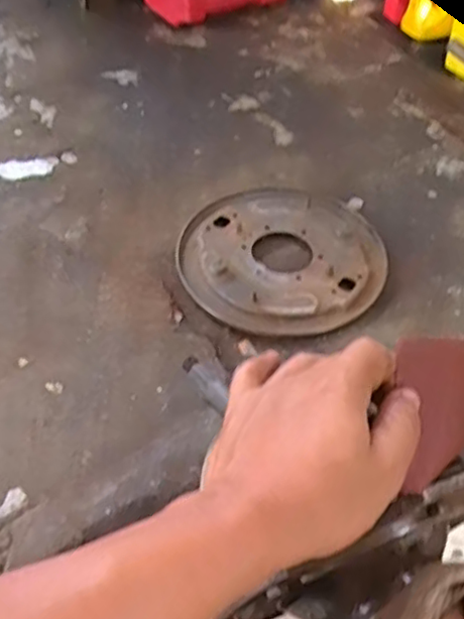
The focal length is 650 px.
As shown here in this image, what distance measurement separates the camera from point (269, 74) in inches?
47.74

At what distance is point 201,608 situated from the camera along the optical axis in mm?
247

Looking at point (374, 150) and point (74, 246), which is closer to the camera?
point (74, 246)

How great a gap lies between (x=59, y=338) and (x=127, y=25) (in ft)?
2.29

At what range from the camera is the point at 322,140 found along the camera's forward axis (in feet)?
3.66

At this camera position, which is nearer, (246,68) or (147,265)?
(147,265)

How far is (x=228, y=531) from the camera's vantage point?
0.26m

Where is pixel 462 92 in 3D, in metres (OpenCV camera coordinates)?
(0.421, -0.396, 1.194)

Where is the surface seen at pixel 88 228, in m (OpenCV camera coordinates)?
(-0.211, -0.119, 0.976)

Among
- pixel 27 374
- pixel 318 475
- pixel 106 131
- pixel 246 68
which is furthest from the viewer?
pixel 246 68

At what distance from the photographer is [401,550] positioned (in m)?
0.36

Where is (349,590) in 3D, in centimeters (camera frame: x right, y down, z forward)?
(6.7, 16.0, 36.5)

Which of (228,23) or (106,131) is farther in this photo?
(228,23)

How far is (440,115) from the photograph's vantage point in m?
1.16

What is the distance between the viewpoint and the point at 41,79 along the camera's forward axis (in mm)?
1172

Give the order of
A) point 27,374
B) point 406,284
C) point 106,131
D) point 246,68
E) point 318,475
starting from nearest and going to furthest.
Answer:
point 318,475
point 27,374
point 406,284
point 106,131
point 246,68

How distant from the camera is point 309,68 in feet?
4.02

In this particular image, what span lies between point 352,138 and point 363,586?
887mm

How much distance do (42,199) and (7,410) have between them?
0.36 metres

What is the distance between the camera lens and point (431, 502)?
33.3 cm

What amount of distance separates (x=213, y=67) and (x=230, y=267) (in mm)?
488

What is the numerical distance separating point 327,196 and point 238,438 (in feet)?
2.50

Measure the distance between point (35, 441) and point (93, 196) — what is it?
40.9cm
